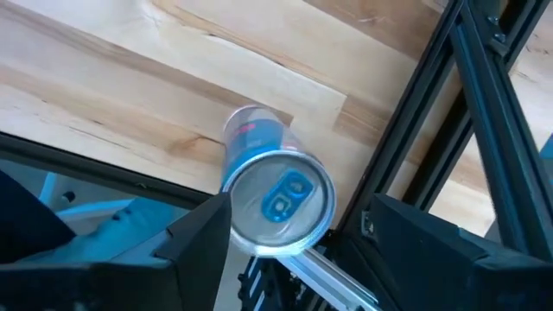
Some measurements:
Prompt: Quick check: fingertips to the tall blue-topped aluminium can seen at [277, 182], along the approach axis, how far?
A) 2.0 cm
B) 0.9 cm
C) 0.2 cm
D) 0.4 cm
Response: A

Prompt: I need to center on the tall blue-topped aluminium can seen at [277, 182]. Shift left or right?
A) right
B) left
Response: B

